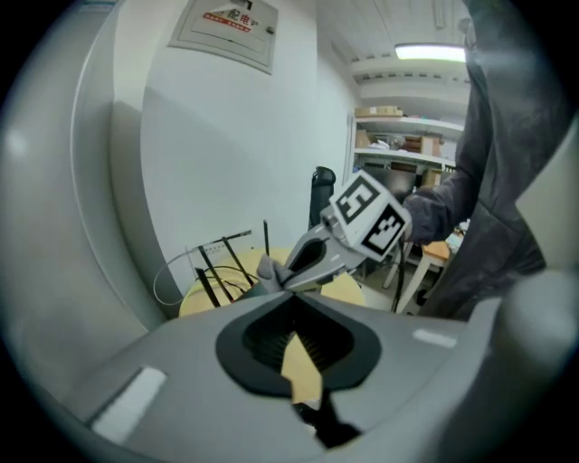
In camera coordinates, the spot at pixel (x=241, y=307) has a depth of 8.1 centimeters.
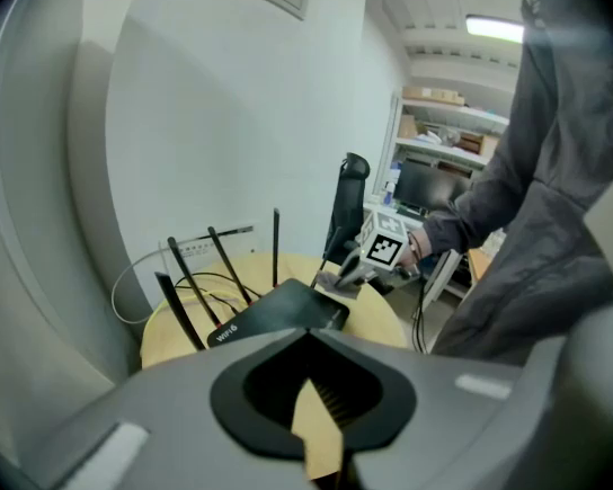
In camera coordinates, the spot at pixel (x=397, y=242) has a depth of 26.9 centimeters.
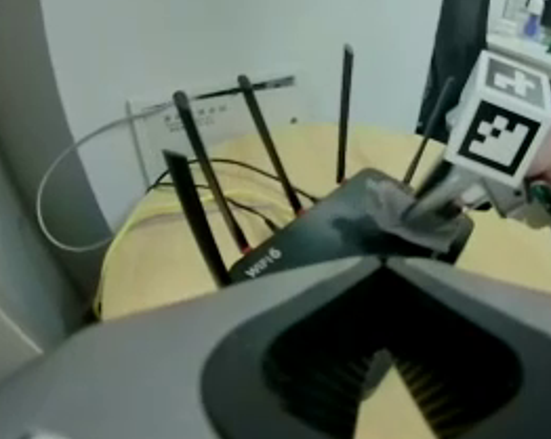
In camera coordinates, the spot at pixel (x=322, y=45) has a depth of 55.7 centimeters.
